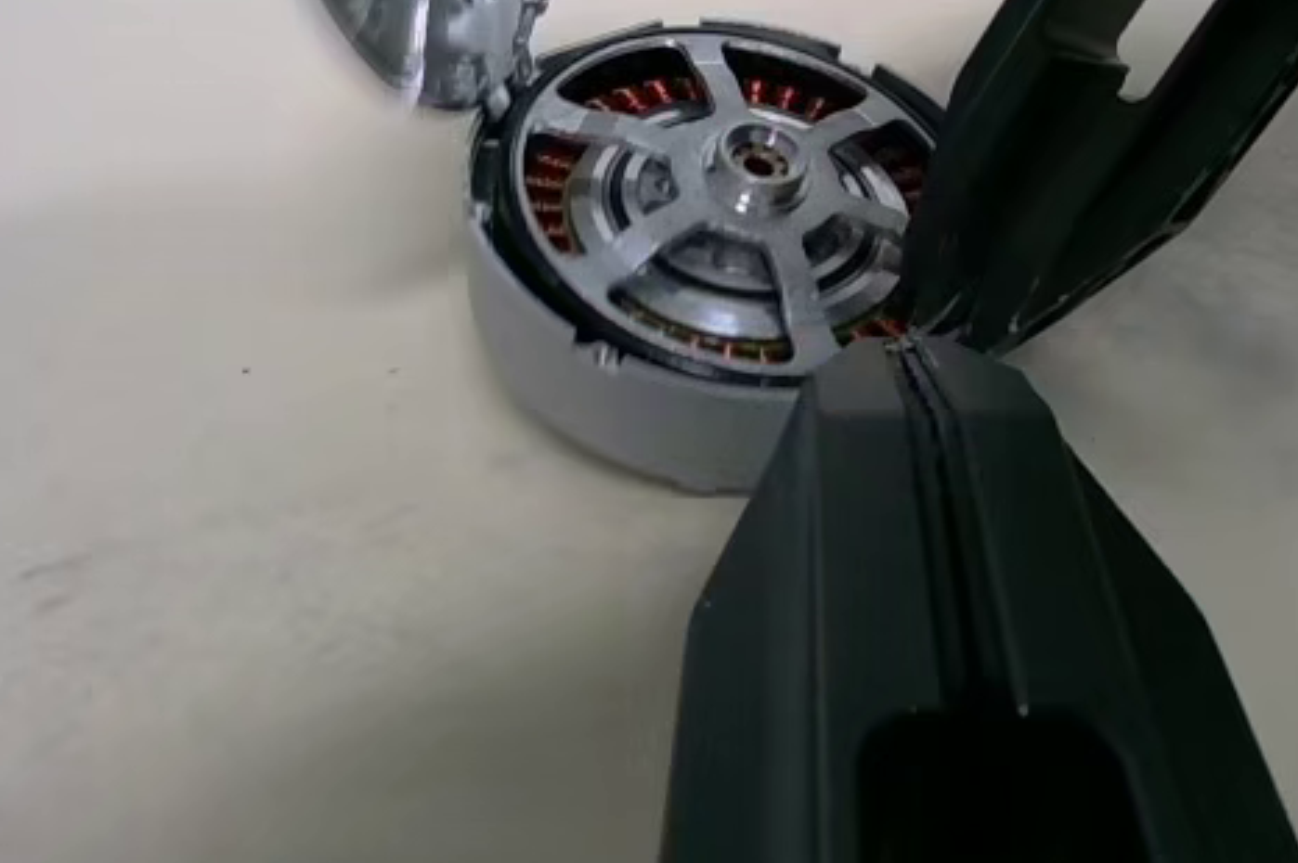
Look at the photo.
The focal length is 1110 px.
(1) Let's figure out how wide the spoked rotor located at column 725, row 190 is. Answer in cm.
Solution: 6.7 cm.
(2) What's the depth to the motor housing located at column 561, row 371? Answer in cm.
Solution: 15.9 cm.
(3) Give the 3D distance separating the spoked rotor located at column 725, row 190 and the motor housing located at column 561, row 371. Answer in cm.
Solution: 3.7 cm.
